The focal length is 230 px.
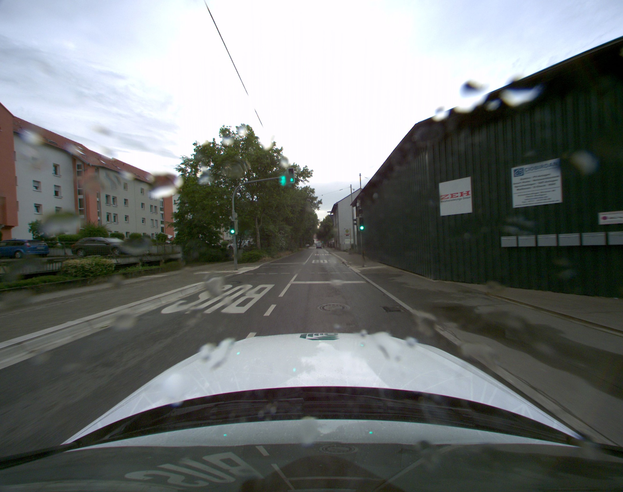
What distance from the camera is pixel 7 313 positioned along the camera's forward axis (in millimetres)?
6071

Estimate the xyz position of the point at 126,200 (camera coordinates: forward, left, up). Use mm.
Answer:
(38512, 31335, 7208)

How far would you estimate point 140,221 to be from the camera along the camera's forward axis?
4133 centimetres

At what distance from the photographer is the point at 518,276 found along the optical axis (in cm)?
712

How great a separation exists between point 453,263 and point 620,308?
378cm

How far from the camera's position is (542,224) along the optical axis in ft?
22.0

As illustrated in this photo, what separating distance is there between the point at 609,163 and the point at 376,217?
37.7ft

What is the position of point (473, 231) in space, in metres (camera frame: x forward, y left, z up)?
(7.90, -5.35, 0.43)

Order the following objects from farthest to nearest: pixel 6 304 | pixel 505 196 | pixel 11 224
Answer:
1. pixel 11 224
2. pixel 6 304
3. pixel 505 196

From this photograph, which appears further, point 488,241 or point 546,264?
point 488,241

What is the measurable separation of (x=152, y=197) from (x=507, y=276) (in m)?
53.5

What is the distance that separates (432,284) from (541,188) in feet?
13.4

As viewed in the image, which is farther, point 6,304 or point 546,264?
point 6,304

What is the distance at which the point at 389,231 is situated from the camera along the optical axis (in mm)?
14100

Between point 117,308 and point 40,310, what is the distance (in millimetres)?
2534

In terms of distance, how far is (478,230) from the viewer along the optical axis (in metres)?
7.83

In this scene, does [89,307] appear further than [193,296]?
No

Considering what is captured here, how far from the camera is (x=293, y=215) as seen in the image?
129 feet

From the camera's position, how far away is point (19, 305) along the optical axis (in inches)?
299

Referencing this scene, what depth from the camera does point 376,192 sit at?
16.7 meters

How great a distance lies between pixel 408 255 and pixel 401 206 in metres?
2.55

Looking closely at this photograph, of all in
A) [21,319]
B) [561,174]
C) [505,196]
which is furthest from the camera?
[505,196]

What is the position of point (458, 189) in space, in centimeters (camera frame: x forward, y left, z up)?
(821, -502, 192)
